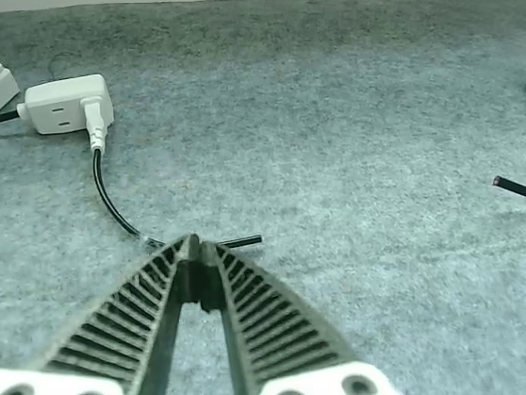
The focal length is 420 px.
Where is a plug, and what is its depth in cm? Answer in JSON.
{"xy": [56, 107], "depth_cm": 26.7}
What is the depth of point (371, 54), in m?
0.352
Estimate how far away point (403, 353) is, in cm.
18.5
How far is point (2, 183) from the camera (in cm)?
25.2
